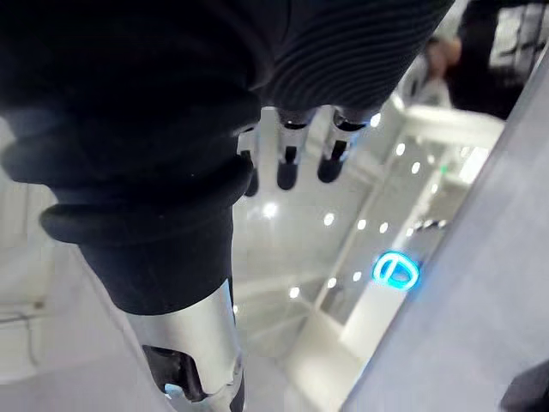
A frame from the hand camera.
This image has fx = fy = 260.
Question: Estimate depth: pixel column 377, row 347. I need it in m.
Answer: approximately 0.371 meters

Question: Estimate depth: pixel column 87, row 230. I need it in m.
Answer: approximately 0.060 meters

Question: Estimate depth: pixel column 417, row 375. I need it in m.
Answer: approximately 0.336 meters

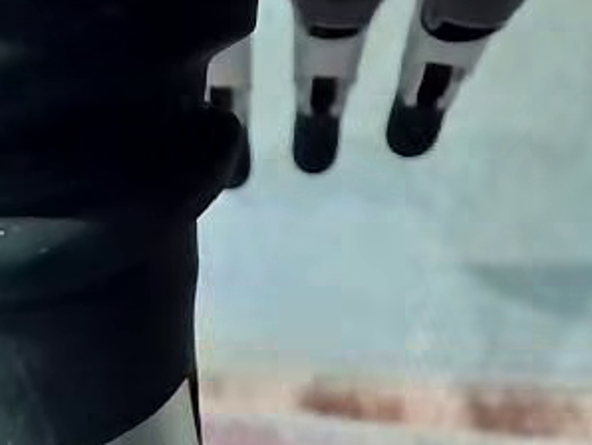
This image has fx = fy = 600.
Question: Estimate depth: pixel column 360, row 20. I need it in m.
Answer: approximately 0.114 meters

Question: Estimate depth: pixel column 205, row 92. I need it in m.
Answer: approximately 0.060 meters

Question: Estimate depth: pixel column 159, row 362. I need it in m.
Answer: approximately 0.069 meters

